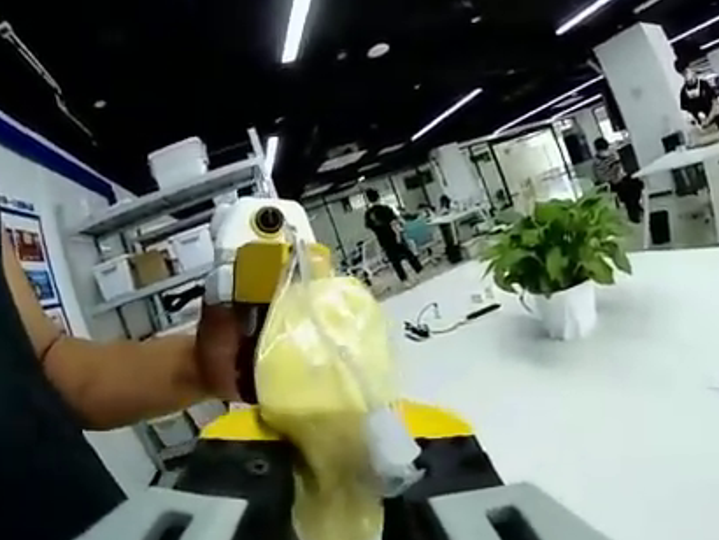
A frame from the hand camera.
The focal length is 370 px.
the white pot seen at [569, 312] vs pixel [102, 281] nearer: The white pot seen at [569, 312]
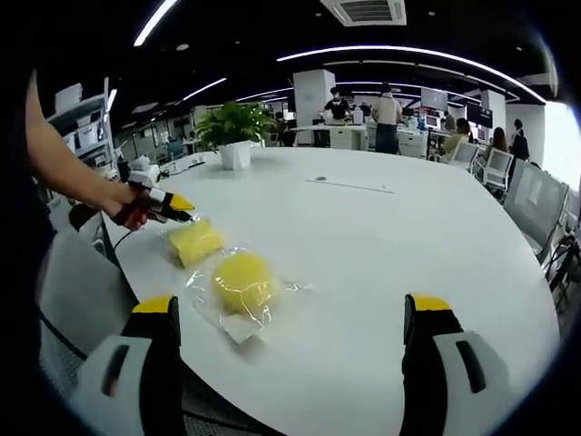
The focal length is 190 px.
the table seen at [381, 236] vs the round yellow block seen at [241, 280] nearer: The round yellow block
